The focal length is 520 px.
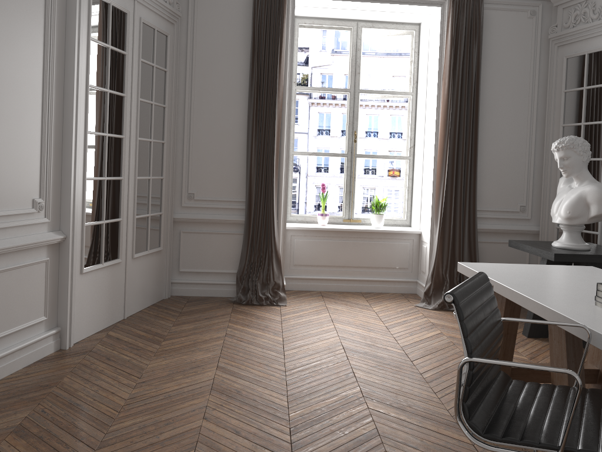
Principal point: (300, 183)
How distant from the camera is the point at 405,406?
291 centimetres

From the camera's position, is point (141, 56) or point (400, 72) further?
point (400, 72)

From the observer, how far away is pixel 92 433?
8.16 ft

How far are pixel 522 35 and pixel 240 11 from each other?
2883 mm

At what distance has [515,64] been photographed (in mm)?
5331

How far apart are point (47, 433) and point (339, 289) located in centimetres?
355

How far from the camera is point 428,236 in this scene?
538 cm

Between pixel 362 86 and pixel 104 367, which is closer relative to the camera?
pixel 104 367

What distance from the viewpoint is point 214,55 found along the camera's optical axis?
5.14 meters

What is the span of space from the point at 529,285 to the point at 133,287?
3177 millimetres

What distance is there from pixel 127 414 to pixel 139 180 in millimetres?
2207

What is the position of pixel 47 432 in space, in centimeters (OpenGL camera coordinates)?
(-120, -118, -247)

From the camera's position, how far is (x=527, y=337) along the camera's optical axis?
4.27 m

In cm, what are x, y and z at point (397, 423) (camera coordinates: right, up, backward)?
(50, -125, -271)

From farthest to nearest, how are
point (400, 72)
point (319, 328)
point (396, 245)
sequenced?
1. point (400, 72)
2. point (396, 245)
3. point (319, 328)

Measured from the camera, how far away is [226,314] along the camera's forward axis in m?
4.58

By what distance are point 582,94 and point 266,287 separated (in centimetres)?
352

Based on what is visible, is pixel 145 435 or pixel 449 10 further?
pixel 449 10

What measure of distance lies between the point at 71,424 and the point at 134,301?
194cm

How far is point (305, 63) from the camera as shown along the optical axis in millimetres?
8716

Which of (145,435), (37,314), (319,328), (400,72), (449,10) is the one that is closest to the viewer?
(145,435)

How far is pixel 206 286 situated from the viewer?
518 centimetres

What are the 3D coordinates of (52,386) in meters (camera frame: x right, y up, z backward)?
(-1.43, -1.16, -2.98)
